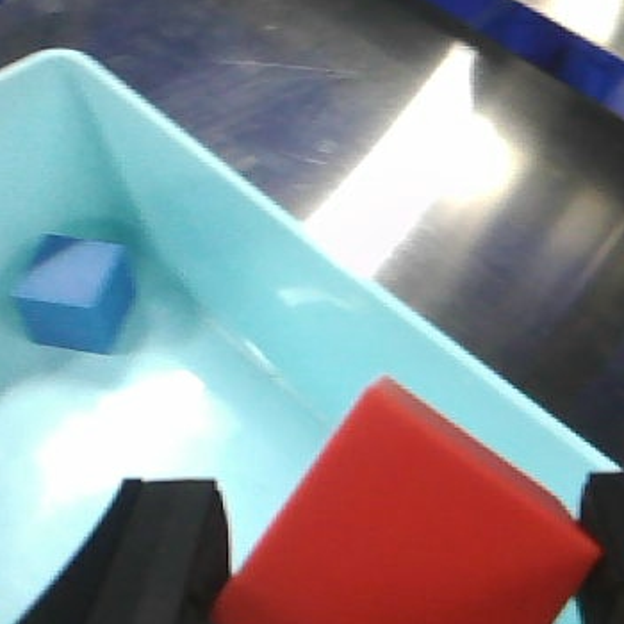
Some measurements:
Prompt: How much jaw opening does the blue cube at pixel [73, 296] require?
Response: I'd estimate 4.7 centimeters.

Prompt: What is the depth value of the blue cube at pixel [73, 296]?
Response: That's 35.4 centimeters.

